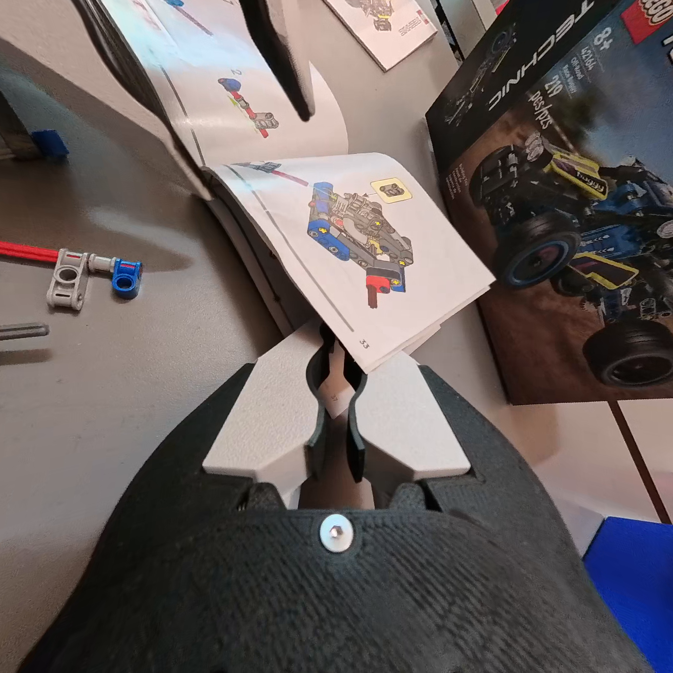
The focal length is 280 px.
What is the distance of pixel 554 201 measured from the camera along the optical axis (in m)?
0.168

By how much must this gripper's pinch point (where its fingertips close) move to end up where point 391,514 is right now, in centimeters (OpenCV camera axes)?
(1.0, 4.7, -10.1)

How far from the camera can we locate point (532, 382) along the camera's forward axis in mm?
190

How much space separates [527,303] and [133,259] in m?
0.223

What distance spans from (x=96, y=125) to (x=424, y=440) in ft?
0.407

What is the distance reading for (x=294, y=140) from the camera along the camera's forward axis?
15.9 centimetres

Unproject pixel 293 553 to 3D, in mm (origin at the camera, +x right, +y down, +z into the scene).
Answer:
(-7, 36, 47)

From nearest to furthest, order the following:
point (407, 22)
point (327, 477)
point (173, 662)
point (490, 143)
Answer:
point (173, 662) → point (327, 477) → point (490, 143) → point (407, 22)

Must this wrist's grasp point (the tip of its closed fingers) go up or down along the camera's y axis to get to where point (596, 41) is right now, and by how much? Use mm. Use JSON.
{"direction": "up", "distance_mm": 138}

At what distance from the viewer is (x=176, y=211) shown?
0.134m

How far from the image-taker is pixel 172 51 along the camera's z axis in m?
0.138

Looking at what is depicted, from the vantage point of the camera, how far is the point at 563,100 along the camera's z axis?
16.0 centimetres

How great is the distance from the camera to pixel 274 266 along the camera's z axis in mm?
140

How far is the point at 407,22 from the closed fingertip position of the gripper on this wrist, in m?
0.325

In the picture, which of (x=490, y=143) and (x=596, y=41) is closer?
(x=596, y=41)

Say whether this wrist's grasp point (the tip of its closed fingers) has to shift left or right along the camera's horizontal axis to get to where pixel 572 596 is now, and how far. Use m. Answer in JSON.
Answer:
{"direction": "right", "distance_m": 0.038}

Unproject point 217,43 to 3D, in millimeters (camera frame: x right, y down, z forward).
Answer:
(-64, -159, 153)

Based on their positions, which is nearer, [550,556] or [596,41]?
[550,556]

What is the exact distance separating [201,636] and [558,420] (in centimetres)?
28.1

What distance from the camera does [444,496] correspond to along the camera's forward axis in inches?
2.32

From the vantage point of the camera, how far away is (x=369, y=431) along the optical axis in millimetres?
72

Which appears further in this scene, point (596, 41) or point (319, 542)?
point (596, 41)

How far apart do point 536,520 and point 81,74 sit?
143 millimetres

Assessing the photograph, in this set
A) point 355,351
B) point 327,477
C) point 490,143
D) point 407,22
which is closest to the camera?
point 355,351

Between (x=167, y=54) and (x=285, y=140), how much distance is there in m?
0.063

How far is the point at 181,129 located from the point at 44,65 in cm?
7.3

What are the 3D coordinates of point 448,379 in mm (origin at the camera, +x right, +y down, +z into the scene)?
(75, 28, 188)
